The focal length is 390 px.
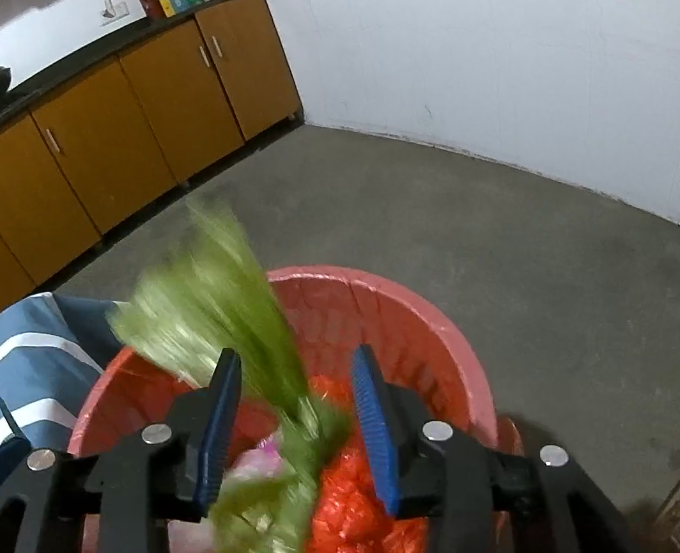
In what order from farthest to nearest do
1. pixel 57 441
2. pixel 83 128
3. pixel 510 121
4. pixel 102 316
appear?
pixel 83 128, pixel 510 121, pixel 102 316, pixel 57 441

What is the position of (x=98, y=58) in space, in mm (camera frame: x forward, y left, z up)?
(1153, 928, 855)

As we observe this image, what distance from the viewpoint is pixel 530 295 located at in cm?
84.0

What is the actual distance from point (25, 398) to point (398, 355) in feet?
1.095

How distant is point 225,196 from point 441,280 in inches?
39.82

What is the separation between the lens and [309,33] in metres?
1.486

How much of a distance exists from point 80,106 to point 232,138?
2.399 ft

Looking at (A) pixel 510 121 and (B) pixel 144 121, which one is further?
(B) pixel 144 121

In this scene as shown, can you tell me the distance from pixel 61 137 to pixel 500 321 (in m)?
1.616

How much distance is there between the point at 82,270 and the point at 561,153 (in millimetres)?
1903

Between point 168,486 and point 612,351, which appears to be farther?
point 612,351

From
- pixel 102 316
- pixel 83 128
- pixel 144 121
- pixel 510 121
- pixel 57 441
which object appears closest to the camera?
pixel 57 441

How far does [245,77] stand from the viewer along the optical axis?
1.620 m

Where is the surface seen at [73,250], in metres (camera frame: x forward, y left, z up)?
(1.403, 1.129, 0.101)

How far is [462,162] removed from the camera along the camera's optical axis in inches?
52.14

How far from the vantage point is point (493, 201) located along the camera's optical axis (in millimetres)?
1122

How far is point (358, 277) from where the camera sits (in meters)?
0.289

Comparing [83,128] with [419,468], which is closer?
[419,468]

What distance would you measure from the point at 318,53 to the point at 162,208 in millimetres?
1001

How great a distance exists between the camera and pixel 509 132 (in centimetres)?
115.1

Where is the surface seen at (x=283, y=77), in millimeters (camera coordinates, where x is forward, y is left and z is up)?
(1751, 261, 980)

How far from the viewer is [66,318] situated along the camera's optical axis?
45.8cm

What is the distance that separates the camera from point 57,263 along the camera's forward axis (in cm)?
137.0
